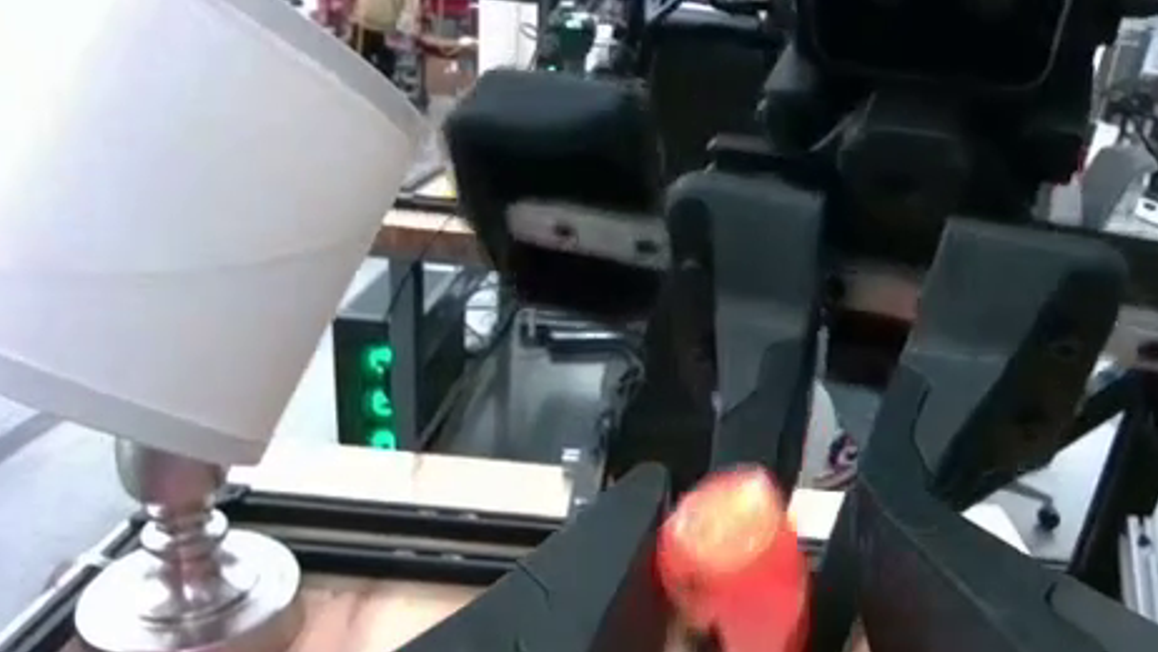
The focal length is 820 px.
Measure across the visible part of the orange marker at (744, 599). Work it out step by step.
Real span ≈ 1.5 cm
Edge pixels: (682, 620), (808, 578)
Span in the image = sqrt((808 - 682)^2 + (620 - 578)^2) = 133 px
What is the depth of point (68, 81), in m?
0.33
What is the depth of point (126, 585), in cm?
51.3
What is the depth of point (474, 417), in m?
2.33
